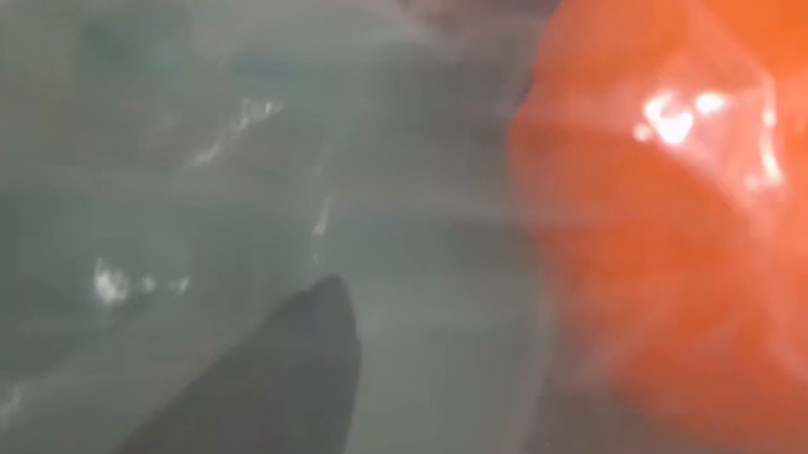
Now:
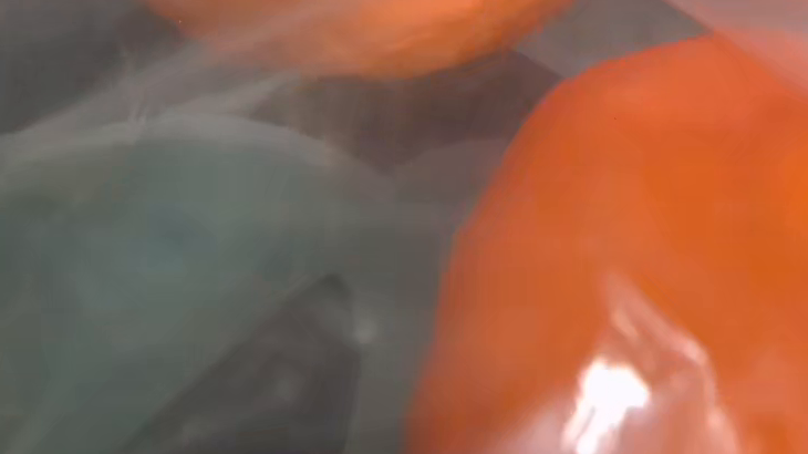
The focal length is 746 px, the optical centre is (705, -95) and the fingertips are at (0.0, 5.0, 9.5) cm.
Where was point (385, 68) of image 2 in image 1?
out of view
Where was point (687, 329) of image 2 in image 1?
[753, 51]
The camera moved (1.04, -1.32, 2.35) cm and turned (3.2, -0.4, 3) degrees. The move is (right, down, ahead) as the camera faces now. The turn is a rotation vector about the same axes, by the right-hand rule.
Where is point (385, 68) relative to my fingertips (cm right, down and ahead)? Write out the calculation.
In image 1: out of view, so can't triangulate
Estimated depth ≈ 11.1 cm
Right of the camera = (x - centre x) * depth / focal length = (385 - 705) * 11.1 / 746 = -4.8 cm
Down from the camera = (y - centre y) * depth / focal length = (68 - (-95)) * 11.1 / 746 = 2.4 cm
Offset = (right, down, depth) - fingertips = (-4.8, 2.4, 11.1) - (0.0, 5.0, 9.5) = (-4.8, -2.6, 1.6) cm
Would closing now pinch that exact spot? no
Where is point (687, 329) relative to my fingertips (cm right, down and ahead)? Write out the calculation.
In image 1: (753, 51)
Lens distortion: small
Corrected for the turn = (753, 51) rotated by (-3.2, 0.4, -3) degrees = (768, 92)
Shift in y = 92 - 329 = -237 px
Pixels from centre = 92 - (-95) = 187 px
Depth = (focal length * move down - pixels from centre * move ahead) / shift = (746 * (-1.32) - 187 * 2.35) / (-237) = (-984.72 - 439.45) / (-237) = -1424.17 / (-237) = 6.0 cm
Right of the camera ≈ -0.1 cm
Down from the camera ≈ 3.2 cm
Offset = (right, down, depth) - fingertips = (-0.1, 3.2, 6.0) - (0.0, 5.0, 9.5) = (-0.1, -1.8, -3.5) cm
Would closing now pinch that exact spot? no
